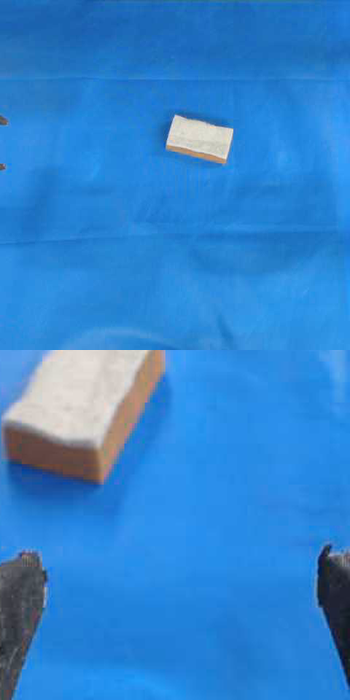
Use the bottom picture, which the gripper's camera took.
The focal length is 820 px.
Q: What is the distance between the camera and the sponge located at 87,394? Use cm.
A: 44.2 cm
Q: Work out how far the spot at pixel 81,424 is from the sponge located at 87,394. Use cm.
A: 2.5 cm
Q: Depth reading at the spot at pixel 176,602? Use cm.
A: 39.1 cm
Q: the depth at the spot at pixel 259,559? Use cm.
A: 41.0 cm
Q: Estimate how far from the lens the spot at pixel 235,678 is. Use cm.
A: 36.5 cm
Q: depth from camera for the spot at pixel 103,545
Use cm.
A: 41.3 cm
